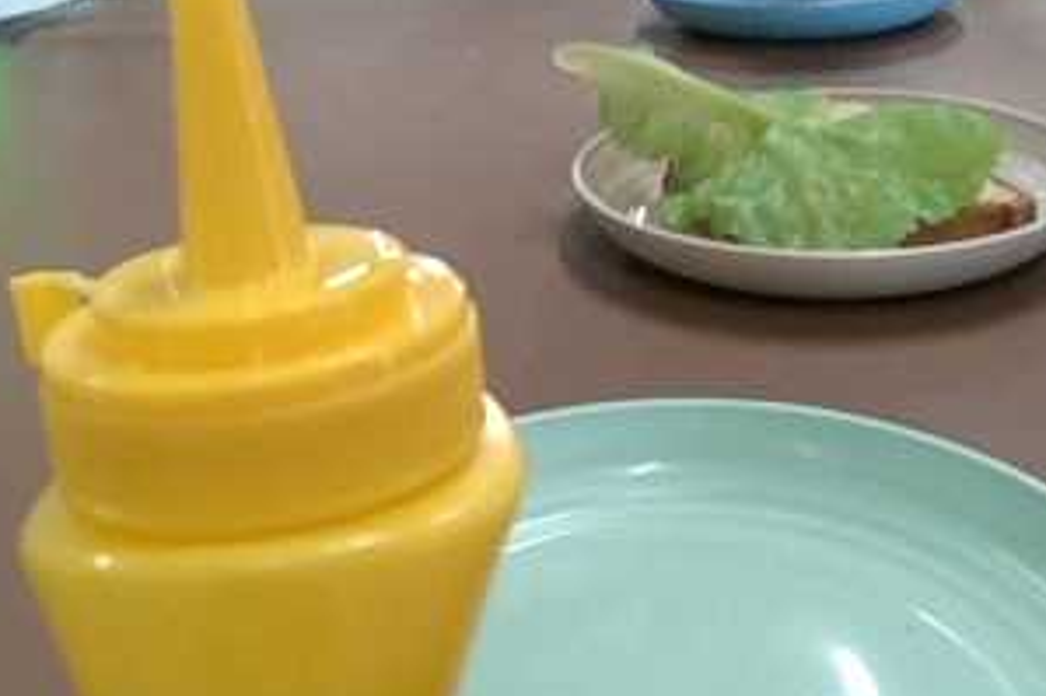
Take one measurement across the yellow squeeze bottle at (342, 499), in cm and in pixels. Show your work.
Actual span ~ 3.8 cm
Endpoints: (31, 508), (517, 495)
Span in pixels = sqrt((517 - 31)**2 + (508 - 495)**2) = 486 px
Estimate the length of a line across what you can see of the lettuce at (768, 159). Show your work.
Actual span ~ 13.8 cm
Endpoints: (610, 131), (975, 197)
Span in pixels = sqrt((975 - 610)**2 + (197 - 131)**2) = 371 px
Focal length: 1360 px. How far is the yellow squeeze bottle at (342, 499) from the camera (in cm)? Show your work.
Depth = focal length * actual span / span in pixels = 1360 * 3.8 / 486 = 10.6 cm
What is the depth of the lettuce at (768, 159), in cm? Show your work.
Depth = focal length * actual span / span in pixels = 1360 * 13.8 / 371 = 50.6 cm
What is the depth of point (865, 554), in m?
0.313
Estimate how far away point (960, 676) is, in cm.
27.6
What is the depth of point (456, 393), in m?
0.105
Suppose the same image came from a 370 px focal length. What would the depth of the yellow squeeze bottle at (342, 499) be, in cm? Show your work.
Depth = focal length * actual span / span in pixels = 370 * 3.8 / 486 = 2.9 cm
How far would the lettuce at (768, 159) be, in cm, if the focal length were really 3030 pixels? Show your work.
Depth = focal length * actual span / span in pixels = 3030 * 13.8 / 371 = 112.7 cm
